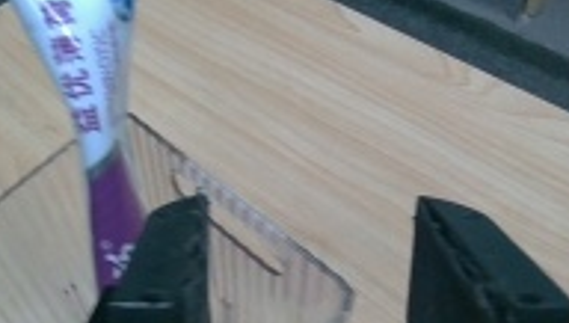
Does point column 327, row 128 lie farther from the camera than point column 360, row 25? Return a boolean.
False
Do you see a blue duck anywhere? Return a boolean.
False
What distance is point column 377, row 37 from the camera at?
Around 43.7 cm
Find a tube. Give the pixel, then the depth in cm.
column 78, row 31, 18.2 cm
